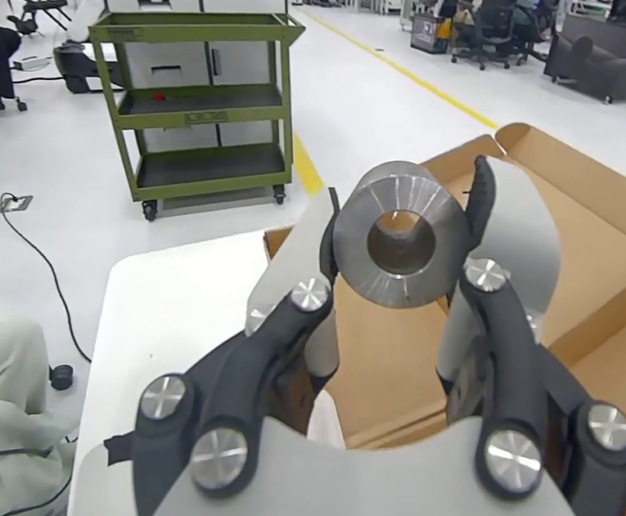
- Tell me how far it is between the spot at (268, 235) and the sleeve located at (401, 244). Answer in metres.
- 0.467 metres
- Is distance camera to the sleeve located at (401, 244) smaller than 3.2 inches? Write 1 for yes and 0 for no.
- 0
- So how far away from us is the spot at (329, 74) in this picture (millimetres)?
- 3112 millimetres
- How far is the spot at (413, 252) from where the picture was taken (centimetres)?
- 11.7 centimetres
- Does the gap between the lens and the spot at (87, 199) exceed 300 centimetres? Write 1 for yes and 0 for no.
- 0
